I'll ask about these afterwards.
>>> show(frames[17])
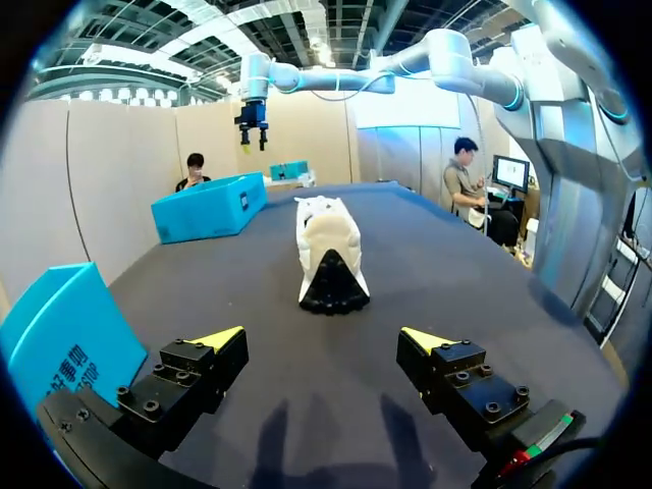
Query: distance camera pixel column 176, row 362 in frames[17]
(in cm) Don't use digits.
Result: Six centimetres
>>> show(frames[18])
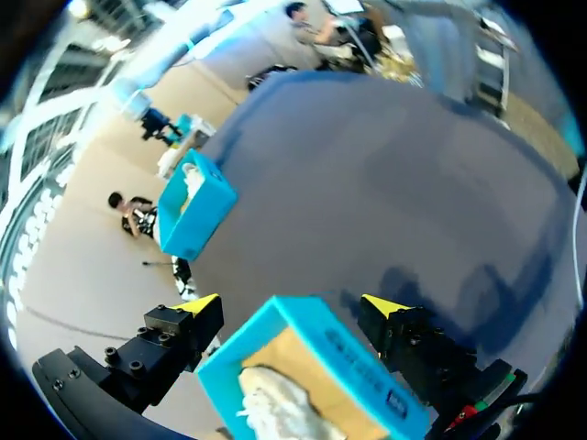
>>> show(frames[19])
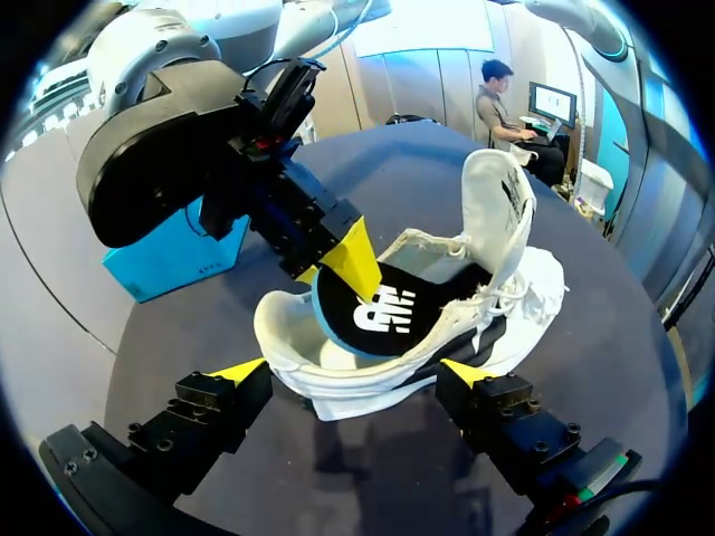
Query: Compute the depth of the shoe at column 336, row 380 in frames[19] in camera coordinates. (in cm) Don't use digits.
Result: Thirteen centimetres
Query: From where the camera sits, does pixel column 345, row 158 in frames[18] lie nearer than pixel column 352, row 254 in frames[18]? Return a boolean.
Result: False
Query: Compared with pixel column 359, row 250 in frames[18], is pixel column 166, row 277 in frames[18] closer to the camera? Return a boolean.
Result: False
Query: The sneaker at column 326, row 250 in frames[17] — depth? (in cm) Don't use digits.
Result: Twenty-four centimetres
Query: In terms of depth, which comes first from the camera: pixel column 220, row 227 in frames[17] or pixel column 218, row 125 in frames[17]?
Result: Pixel column 220, row 227 in frames[17]
